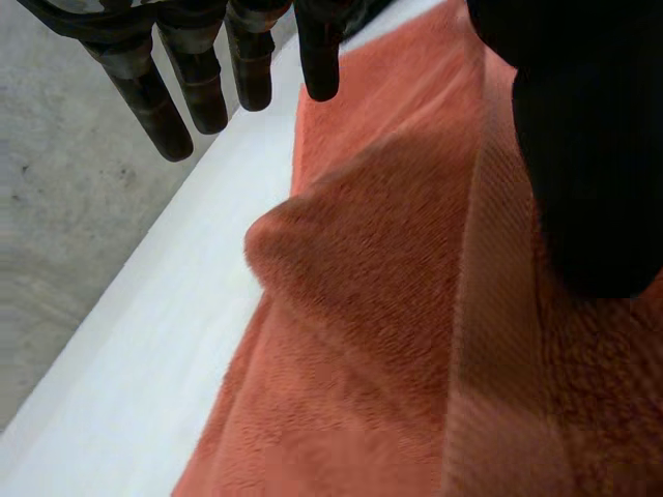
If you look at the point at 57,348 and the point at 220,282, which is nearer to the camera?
the point at 220,282

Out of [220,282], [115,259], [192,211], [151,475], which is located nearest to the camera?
[151,475]

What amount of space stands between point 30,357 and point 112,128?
32.4 centimetres

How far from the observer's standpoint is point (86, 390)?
360mm

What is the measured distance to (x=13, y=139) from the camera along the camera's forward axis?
501 mm

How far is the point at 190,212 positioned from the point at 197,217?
0.041m

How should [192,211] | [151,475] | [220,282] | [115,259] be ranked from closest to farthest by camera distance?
[151,475], [220,282], [192,211], [115,259]

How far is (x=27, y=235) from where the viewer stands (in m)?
0.506

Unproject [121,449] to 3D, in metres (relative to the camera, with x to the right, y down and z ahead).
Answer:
(-0.132, 0.124, 0.252)

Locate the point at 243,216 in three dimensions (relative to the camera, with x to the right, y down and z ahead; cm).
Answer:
(-7.8, -3.1, 35.7)

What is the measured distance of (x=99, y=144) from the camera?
566mm

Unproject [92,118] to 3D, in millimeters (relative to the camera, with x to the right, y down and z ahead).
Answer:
(-333, -186, 561)

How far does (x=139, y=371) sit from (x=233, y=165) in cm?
26.9

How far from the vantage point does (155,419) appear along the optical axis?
0.811 ft

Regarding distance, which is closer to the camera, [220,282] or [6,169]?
[220,282]

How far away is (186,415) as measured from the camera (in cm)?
22.8

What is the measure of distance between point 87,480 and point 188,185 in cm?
42.2

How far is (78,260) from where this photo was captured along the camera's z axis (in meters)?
0.541

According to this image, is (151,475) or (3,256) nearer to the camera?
(151,475)

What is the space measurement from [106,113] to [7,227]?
0.200 meters

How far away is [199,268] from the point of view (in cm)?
35.4

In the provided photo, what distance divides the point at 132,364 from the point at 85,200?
1.077 ft

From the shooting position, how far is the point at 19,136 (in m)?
0.504
